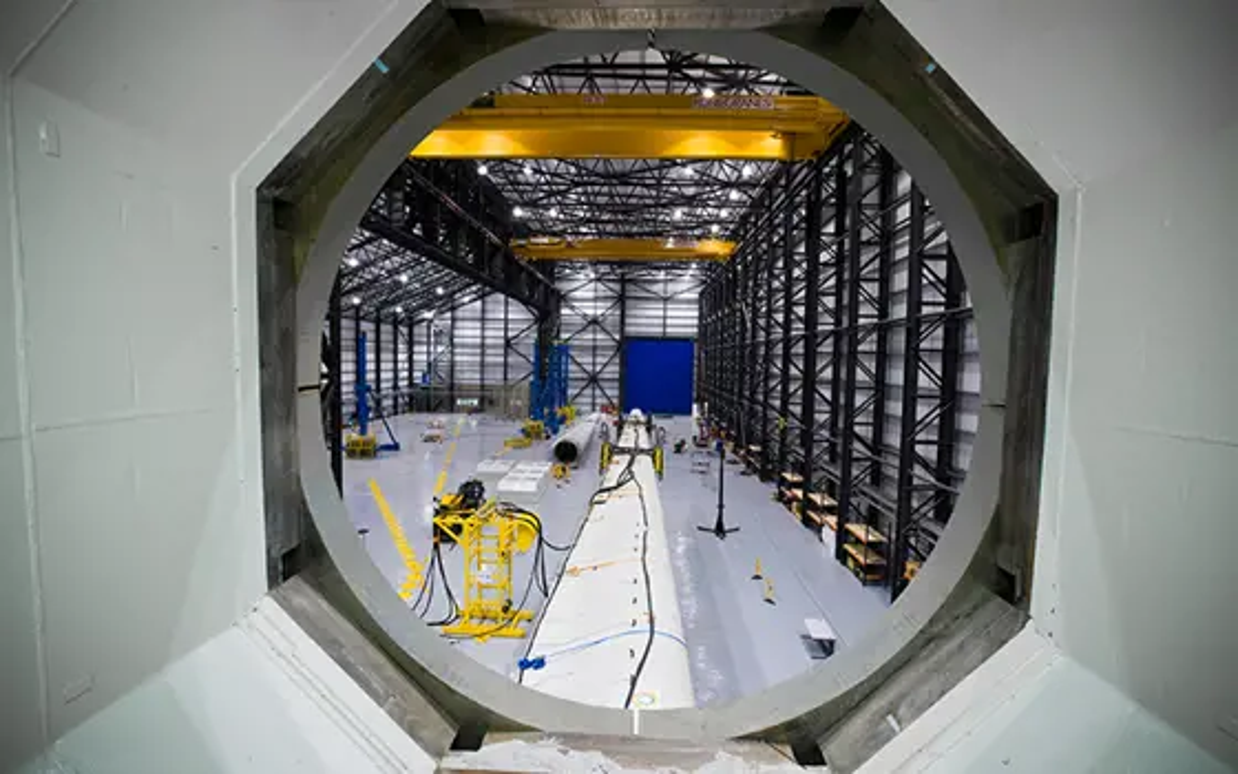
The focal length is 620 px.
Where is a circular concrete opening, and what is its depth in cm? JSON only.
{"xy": [750, 708], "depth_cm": 426.0}
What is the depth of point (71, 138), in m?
3.293
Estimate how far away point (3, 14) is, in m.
3.194
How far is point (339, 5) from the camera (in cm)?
359.1
